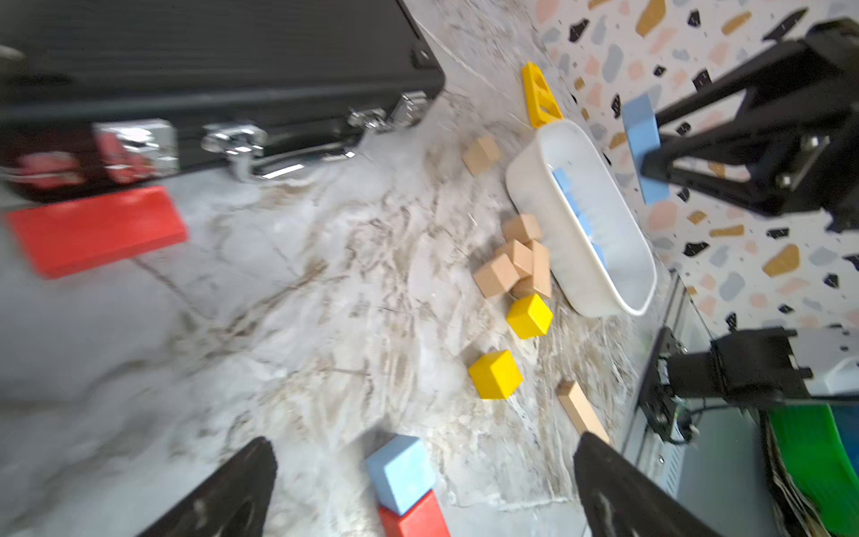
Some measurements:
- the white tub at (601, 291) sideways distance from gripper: Right: 21 cm.
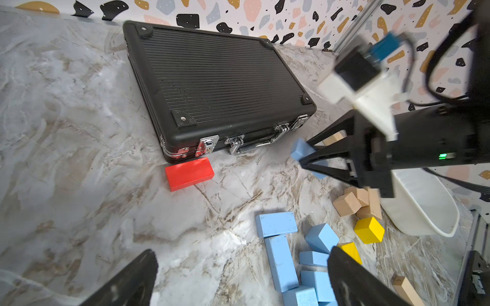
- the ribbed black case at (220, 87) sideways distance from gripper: Left: 3 cm.
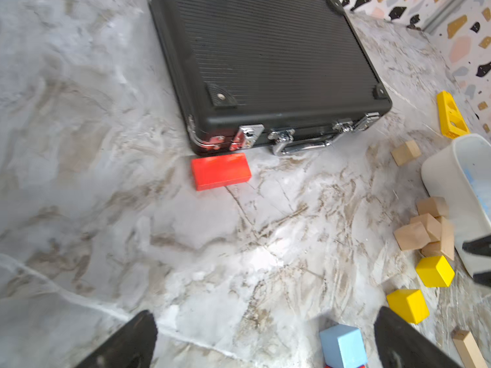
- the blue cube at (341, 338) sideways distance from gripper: Right: 7 cm.
